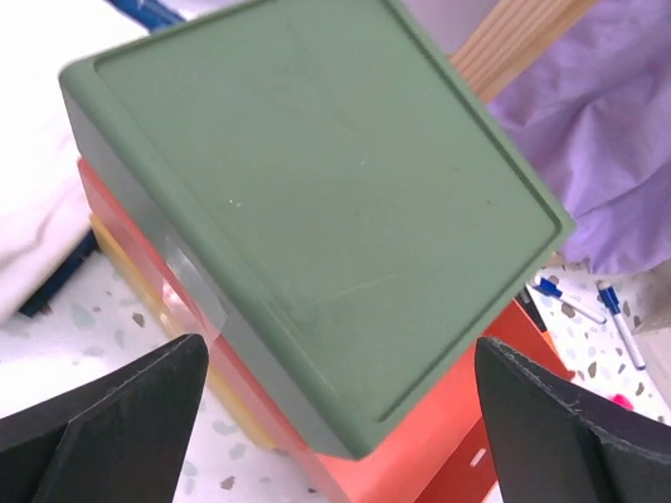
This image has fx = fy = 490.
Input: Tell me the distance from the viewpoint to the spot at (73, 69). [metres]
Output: It's about 0.202 m away.
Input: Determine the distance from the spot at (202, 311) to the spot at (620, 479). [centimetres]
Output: Approximately 21.3 cm.
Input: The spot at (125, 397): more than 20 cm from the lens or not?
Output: nope
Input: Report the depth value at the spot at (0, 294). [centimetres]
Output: Looks like 33.2 cm.
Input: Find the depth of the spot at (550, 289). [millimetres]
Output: It's 536 mm away.
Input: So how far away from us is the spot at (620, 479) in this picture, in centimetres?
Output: 6.3 cm, roughly.
